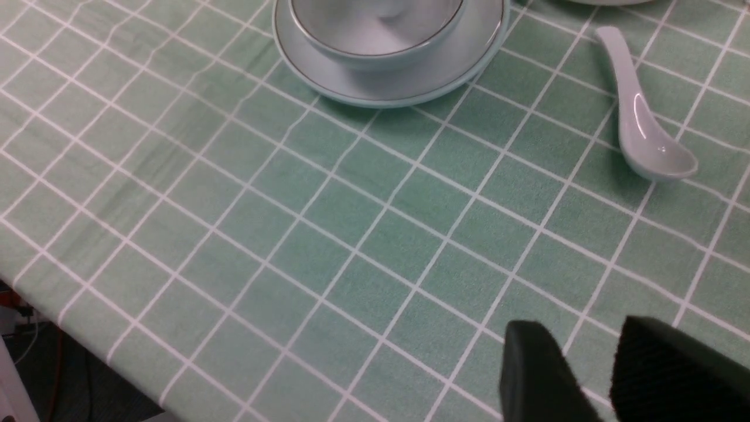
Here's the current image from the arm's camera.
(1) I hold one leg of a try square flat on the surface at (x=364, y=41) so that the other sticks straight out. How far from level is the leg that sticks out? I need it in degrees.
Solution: about 75°
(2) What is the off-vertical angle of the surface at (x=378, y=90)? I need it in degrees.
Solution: about 85°
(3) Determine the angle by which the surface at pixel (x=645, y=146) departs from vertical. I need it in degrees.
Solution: about 87°
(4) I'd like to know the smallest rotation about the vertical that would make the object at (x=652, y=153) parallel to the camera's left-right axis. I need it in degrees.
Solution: about 78°
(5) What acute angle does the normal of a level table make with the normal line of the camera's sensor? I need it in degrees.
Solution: about 24°
